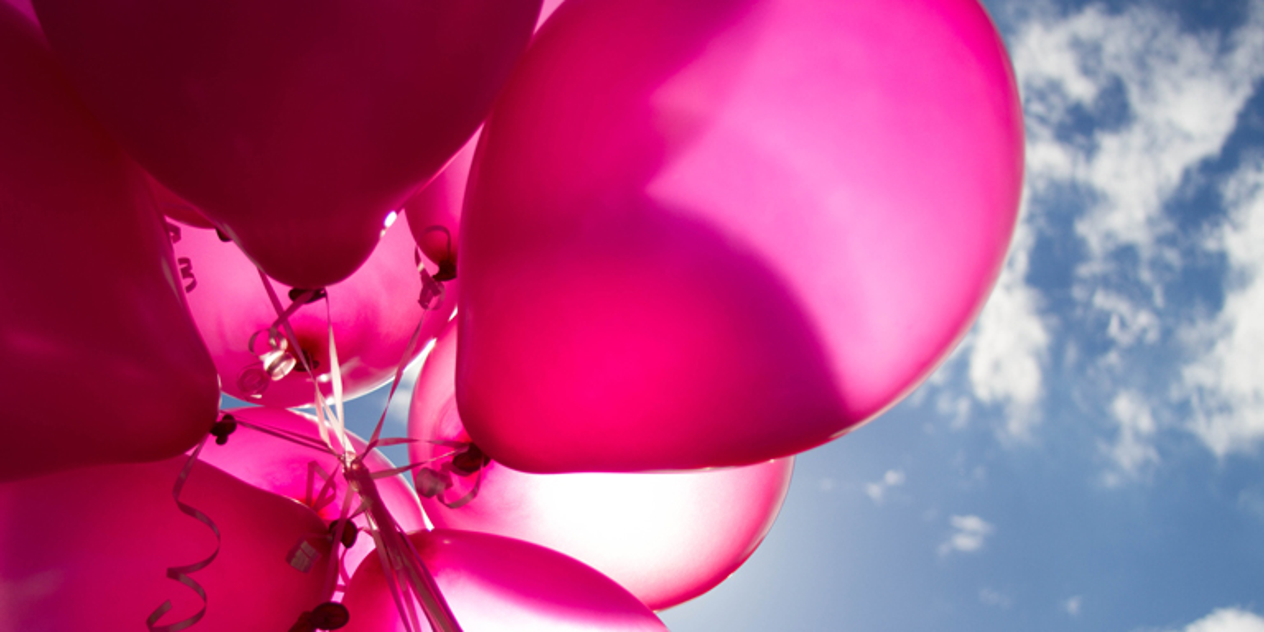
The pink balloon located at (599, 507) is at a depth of 688 millimetres.
